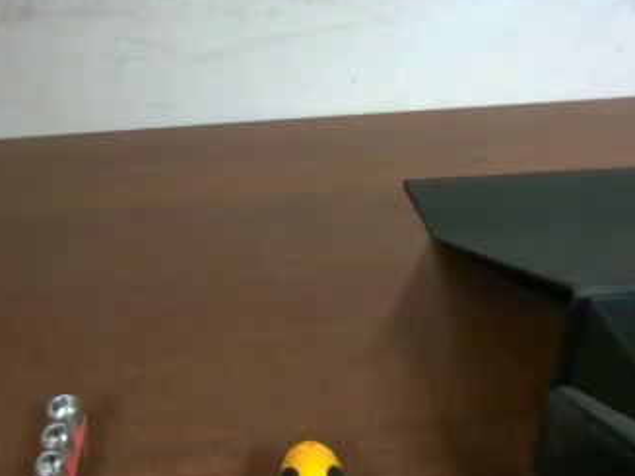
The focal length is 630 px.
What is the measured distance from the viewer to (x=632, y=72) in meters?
0.65

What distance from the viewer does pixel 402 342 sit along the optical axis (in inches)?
14.20

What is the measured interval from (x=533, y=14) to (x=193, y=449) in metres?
0.50

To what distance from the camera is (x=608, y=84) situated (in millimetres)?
654

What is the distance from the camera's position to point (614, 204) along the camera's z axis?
0.49 metres

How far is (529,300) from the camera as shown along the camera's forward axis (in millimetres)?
396

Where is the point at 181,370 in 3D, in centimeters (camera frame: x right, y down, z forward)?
(-7.3, 7.0, 33.5)

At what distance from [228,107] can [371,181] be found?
169 millimetres

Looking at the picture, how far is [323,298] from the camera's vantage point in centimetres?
39.0

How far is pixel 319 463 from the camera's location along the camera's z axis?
257 millimetres

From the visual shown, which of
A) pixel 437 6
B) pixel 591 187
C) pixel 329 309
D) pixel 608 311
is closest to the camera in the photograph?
pixel 608 311

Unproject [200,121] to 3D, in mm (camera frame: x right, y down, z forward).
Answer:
(-112, -112, 592)

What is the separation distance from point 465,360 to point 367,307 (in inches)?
2.49

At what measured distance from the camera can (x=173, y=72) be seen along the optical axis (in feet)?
1.84

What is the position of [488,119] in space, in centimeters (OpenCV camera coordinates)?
(16.0, -11.3, 61.6)

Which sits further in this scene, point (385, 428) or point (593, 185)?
point (593, 185)

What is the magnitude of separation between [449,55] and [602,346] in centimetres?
40.1

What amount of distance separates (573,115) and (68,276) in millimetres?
486

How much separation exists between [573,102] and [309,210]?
13.29 inches

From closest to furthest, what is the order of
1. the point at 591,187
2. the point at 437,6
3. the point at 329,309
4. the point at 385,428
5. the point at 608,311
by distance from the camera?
the point at 608,311 < the point at 385,428 < the point at 329,309 < the point at 591,187 < the point at 437,6

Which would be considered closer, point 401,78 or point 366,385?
point 366,385

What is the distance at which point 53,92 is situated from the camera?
1.800ft

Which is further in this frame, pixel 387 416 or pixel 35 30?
pixel 35 30
